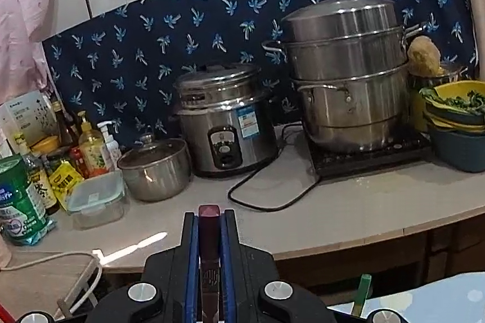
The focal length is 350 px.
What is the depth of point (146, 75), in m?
1.149
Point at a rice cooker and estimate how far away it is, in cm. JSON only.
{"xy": [221, 108], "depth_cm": 82.9}
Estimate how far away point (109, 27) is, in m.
1.092
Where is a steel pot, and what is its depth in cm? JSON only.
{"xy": [156, 169], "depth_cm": 84.2}
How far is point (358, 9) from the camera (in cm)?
61.6
